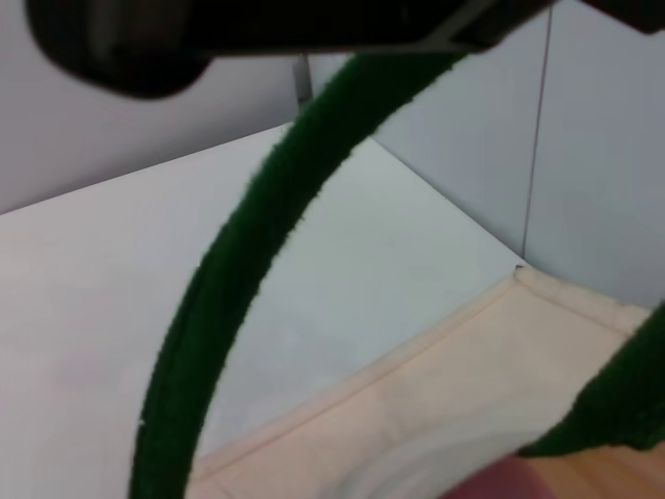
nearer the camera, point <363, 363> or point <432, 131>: Point <363, 363>
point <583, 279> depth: 45.9 cm
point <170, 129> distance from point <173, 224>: 15.1 cm
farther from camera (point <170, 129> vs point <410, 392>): Point <170, 129>
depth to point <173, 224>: 57.9 cm
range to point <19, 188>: 63.0 cm
